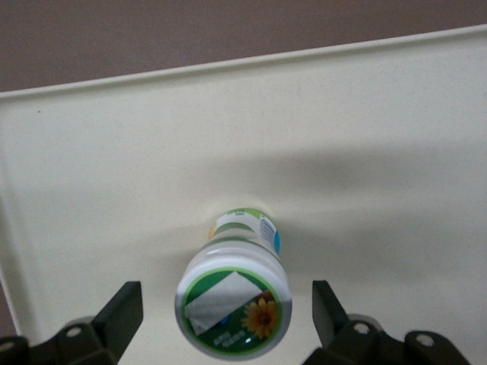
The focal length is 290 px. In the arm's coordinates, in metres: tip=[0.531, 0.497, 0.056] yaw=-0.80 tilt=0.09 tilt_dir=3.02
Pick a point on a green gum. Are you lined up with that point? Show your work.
Green gum: pixel (234, 305)
Where the gripper would land: (228, 283)
Gap right in the image ≈ 0.008 m
Gap up in the image ≈ 0.008 m, after correcting for the viewing angle (in raw pixels, the point is below the landing spot)
Image right, in the arm's axes = (cos(yaw), sin(yaw)) = (cos(-0.80), sin(-0.80)) = (0.697, -0.717)
Image up, in the arm's axes = (-sin(yaw), cos(yaw)) = (0.717, 0.697)
Move = gap right · image right + gap up · image up = 0.008 · (0.697, -0.717) + 0.008 · (0.717, 0.697) = (0.011, 0.000) m
Target = tip + move = (0.531, 0.497) + (0.011, 0.000) = (0.542, 0.497) m
Length of the move = √(0.011² + 0.000²) = 0.011 m
Lined up (within 0.02 m)? 0.011 < 0.02, so yes
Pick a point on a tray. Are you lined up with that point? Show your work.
Tray: pixel (114, 153)
Where the gripper would land: (228, 283)
Gap right in the image ≈ -0.089 m
Gap up in the image ≈ 0.064 m
Image right, in the arm's axes = (cos(yaw), sin(yaw)) = (cos(-0.80), sin(-0.80)) = (0.697, -0.717)
Image up, in the arm's axes = (-sin(yaw), cos(yaw)) = (0.717, 0.697)
Move = gap right · image right + gap up · image up = -0.089 · (0.697, -0.717) + 0.064 · (0.717, 0.697) = (-0.016, 0.108) m
Target = tip + move = (0.531, 0.497) + (-0.016, 0.108) = (0.515, 0.605) m
Length of the move = √((-0.016)² + 0.108²) = 0.109 m
Lined up (within 0.02 m)? 0.109 ≥ 0.02, so no
